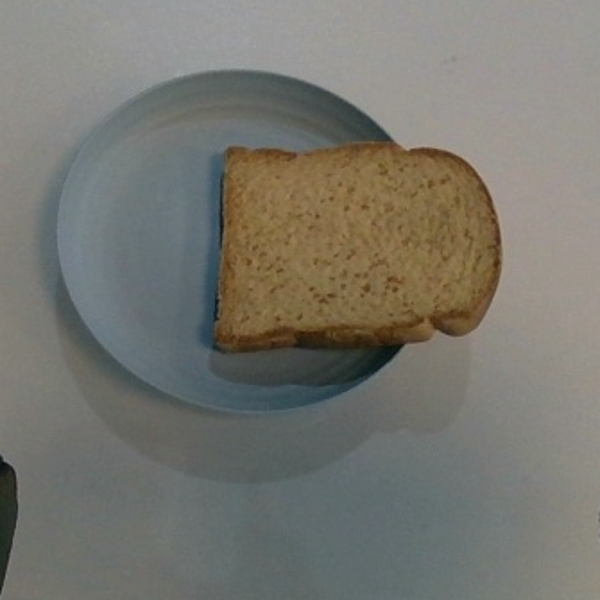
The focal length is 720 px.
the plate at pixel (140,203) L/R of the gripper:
left
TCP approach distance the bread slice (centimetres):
25.9
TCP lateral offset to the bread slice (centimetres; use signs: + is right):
+5.1
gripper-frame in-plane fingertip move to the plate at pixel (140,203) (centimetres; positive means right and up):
[-6.3, -6.2]
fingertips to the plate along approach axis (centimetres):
29.8
